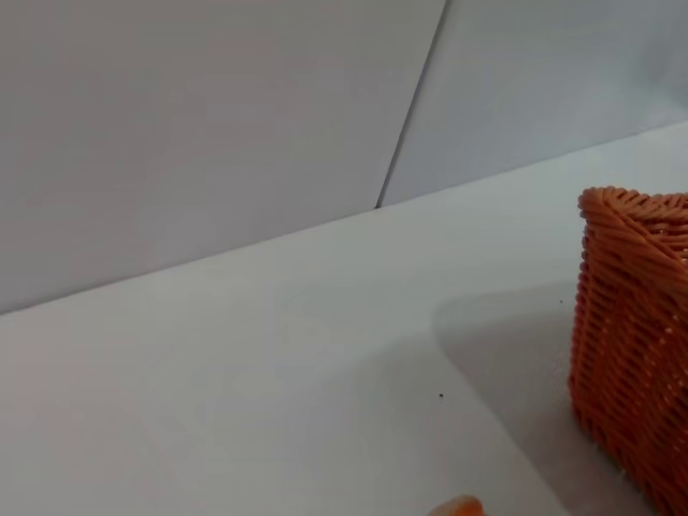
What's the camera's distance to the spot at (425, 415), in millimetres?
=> 276 mm
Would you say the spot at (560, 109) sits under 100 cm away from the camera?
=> Yep
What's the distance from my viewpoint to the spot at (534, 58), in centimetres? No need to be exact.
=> 44 cm
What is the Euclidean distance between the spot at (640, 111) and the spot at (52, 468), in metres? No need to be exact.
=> 0.62 m
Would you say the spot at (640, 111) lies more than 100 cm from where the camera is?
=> Nope
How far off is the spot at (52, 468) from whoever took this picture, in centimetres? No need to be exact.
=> 22 cm
